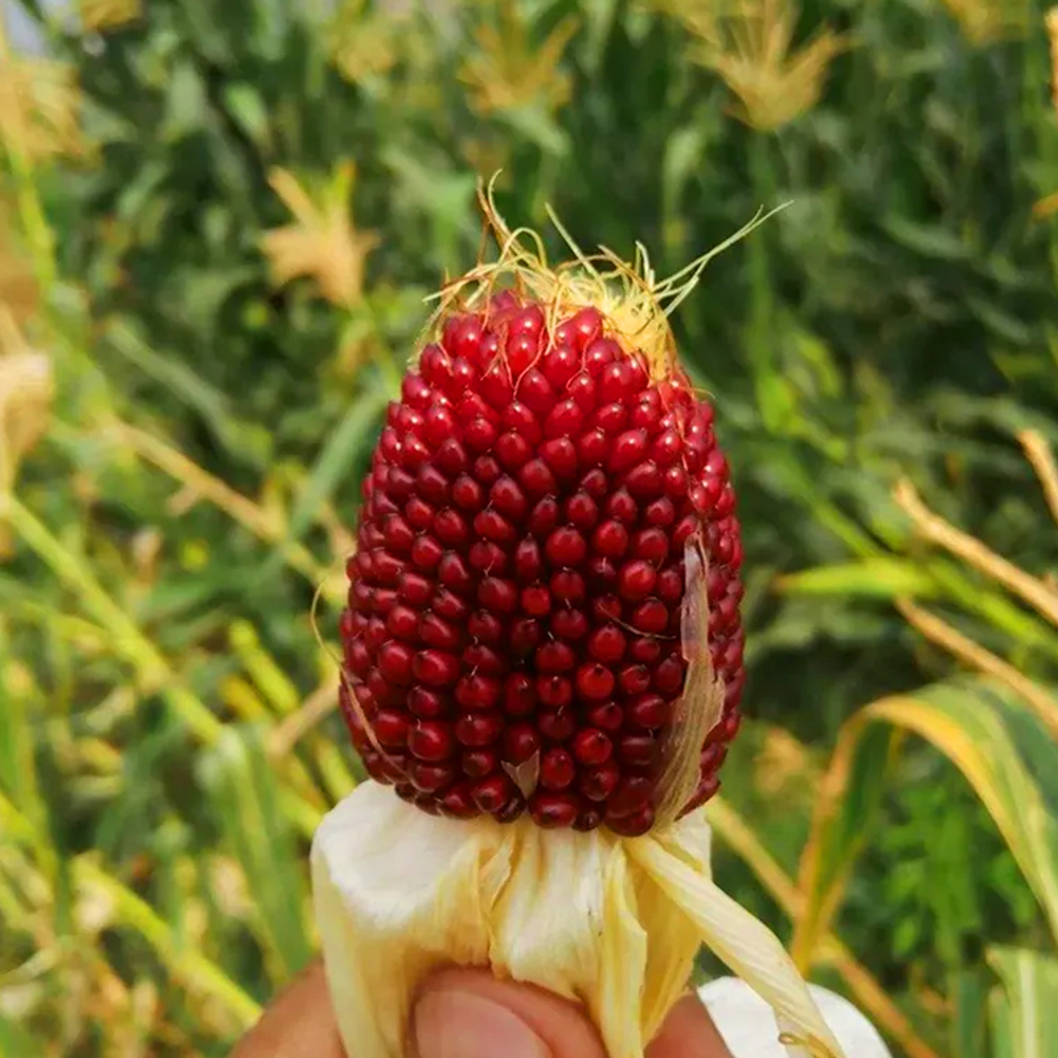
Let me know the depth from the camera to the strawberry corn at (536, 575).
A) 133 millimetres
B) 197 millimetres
B

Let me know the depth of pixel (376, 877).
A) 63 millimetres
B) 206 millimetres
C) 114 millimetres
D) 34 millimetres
B

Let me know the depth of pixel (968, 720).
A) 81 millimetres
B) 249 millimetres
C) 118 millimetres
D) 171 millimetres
B

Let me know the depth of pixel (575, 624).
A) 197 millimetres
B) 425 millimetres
A

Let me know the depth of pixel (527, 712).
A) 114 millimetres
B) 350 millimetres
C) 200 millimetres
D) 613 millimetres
C

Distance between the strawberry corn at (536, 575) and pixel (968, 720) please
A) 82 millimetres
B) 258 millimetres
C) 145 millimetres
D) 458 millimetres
A

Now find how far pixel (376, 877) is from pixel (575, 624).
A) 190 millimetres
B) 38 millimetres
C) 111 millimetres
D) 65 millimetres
B

